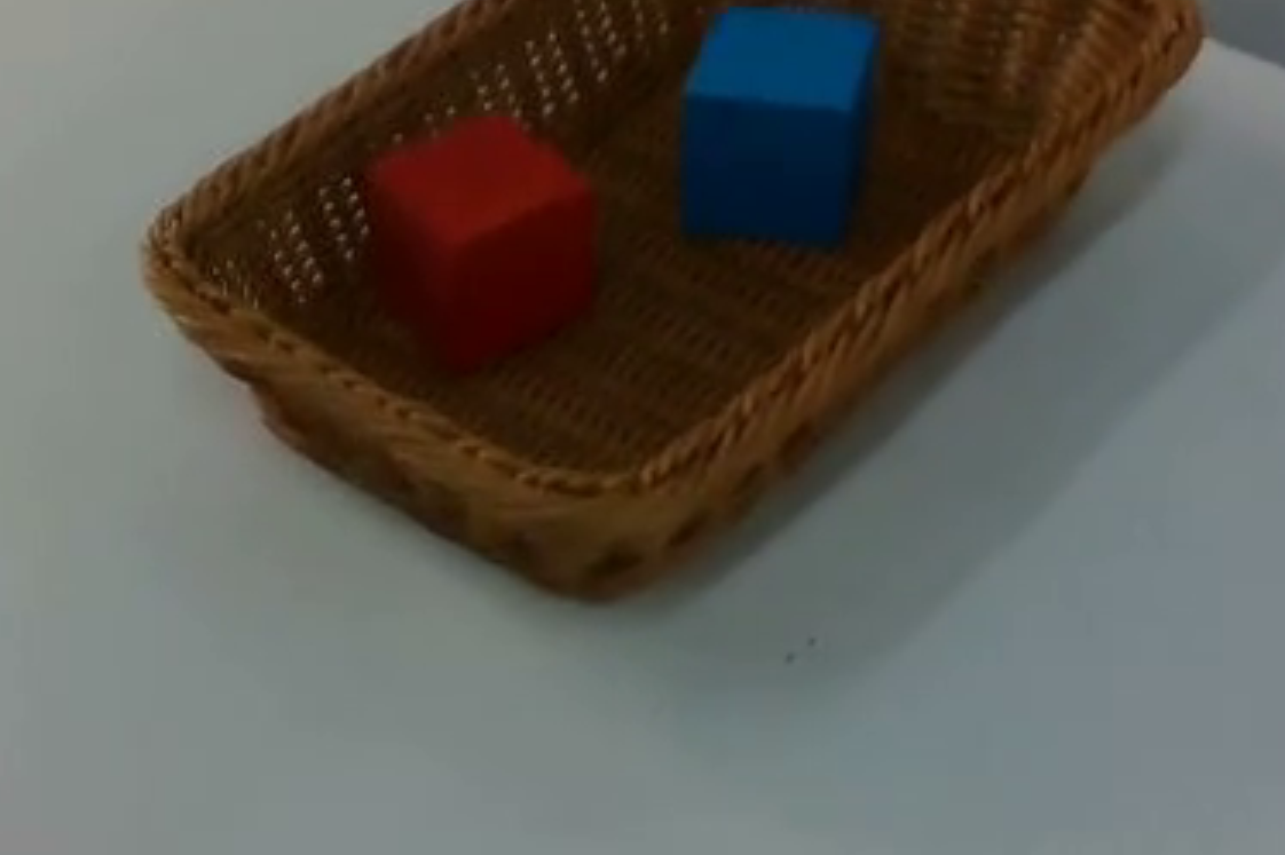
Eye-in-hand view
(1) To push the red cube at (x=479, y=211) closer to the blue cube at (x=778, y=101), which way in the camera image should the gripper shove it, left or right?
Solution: Right
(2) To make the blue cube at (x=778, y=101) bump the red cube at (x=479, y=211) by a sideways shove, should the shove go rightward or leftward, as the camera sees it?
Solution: Leftward
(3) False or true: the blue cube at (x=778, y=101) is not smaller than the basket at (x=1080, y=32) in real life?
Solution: False
